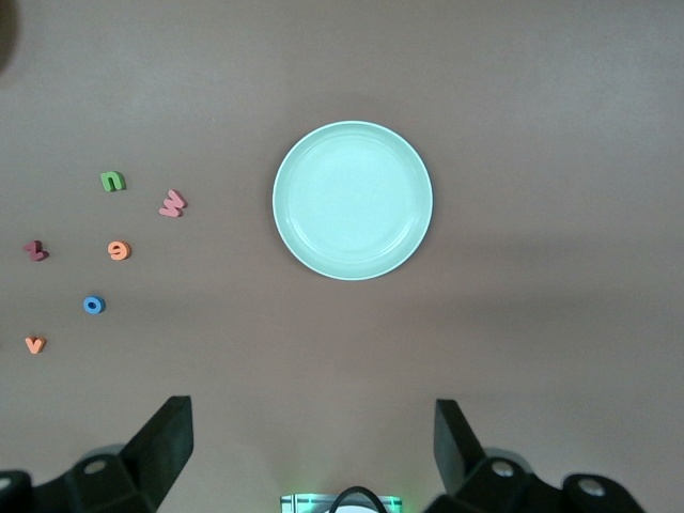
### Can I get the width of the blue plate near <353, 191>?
about 19.8 cm

